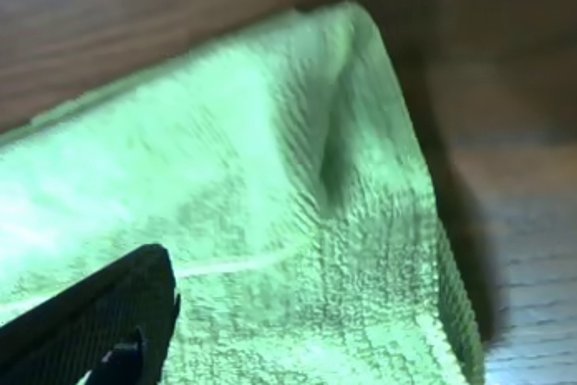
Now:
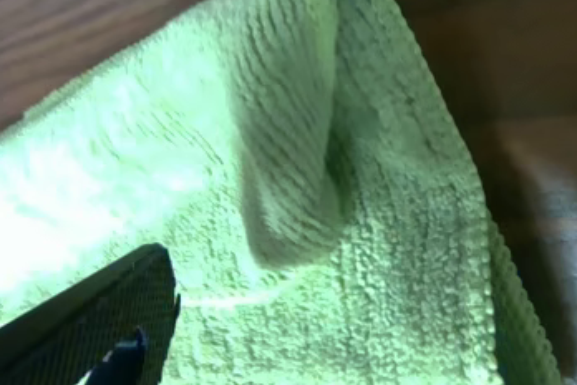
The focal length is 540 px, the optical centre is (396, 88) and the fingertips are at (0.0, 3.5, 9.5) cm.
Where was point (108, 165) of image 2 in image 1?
[139, 157]
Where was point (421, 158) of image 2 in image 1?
[392, 169]
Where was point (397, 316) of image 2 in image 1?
[366, 283]
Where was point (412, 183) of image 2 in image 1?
[382, 188]
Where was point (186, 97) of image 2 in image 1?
[224, 102]
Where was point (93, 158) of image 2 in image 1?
[127, 151]
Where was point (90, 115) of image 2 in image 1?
[130, 114]
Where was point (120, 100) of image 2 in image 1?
[163, 102]
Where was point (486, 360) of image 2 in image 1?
[432, 310]
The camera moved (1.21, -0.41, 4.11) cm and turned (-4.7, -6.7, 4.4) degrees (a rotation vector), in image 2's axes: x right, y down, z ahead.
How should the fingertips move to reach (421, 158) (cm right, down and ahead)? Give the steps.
In image 1: (392, 169)
Lens distortion: small
Corrected for the turn = (392, 169) rotated by (4.7, 6.7, -4.4) degrees = (460, 122)
Shift in x = 460 - 421 = 39 px
Pixels from centre = 460 - 396 = 64 px
Depth = (focal length * move right - pixels from centre * move ahead) / shift = (540 * 1.21 - 64 * 4.11) / 39 = (653.4 - 263.04) / 39 = 390.36 / 39 = 10.0 cm
Right of the camera = (x - centre x) * depth / focal length = (421 - 396) * 10.0 / 540 = 0.5 cm
Down from the camera = (y - centre y) * depth / focal length = (158 - 88) * 10.0 / 540 = 1.3 cm
Offset = (right, down, depth) - fingertips = (0.5, 1.3, 10.0) - (0.0, 3.5, 9.5) = (0.5, -2.2, 0.5) cm
Is that point where the fingertips would close? maybe
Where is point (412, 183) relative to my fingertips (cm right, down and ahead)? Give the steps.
In image 1: (382, 188)
Lens distortion: small
Corrected for the turn = (382, 188) rotated by (4.7, 6.7, -4.4) degrees = (451, 141)
Shift in y = 141 - 183 = -42 px
Pixels from centre = 141 - 88 = 53 px
Depth = (focal length * move down - pixels from centre * move ahead) / shift = (540 * (-0.41) - 53 * 4.11) / (-42) = (-221.4 - 217.83) / (-42) = -439.23 / (-42) = 10.5 cm
Right of the camera = (x - centre x) * depth / focal length = (412 - 396) * 10.5 / 540 = 0.3 cm
Down from the camera = (y - centre y) * depth / focal length = (183 - 88) * 10.5 / 540 = 1.8 cm
Offset = (right, down, depth) - fingertips = (0.3, 1.8, 10.5) - (0.0, 3.5, 9.5) = (0.3, -1.7, 1.0) cm
Is that point where the fingertips would close? no
